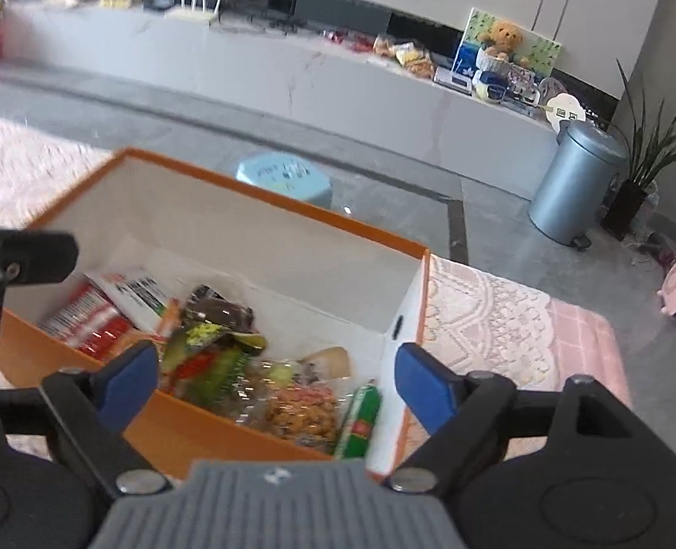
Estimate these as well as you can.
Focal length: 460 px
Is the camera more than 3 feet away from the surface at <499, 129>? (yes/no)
yes
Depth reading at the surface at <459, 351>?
It's about 1.5 feet away.
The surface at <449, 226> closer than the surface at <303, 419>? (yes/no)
no
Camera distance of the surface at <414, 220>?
Somewhere near 4.6 feet.
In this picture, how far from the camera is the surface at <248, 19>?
Around 5.3 feet.
